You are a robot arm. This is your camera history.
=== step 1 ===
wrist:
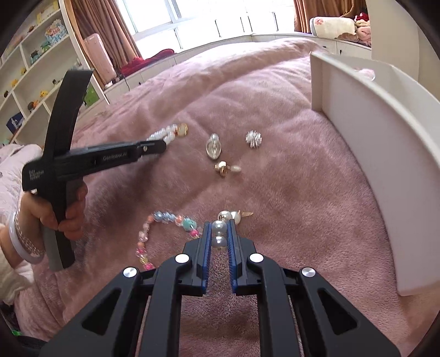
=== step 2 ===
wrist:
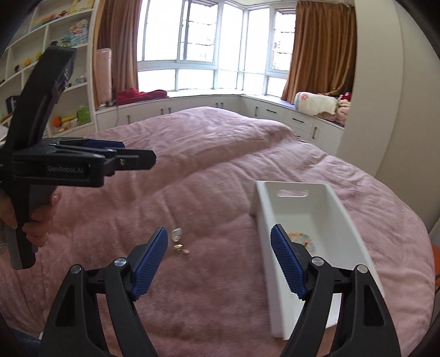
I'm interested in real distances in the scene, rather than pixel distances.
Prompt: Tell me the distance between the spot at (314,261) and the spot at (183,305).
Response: 24.4 cm.

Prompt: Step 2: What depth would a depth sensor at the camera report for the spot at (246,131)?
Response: 68.7 cm.

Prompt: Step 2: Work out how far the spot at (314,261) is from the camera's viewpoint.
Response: 7.0 cm.

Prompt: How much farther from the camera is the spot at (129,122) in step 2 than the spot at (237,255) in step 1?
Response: 126.6 cm.

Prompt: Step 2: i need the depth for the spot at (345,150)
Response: 102.0 cm.

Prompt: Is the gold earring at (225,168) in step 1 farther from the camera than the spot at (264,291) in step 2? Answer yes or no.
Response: No.

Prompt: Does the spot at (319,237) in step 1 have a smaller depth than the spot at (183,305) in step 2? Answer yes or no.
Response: Yes.

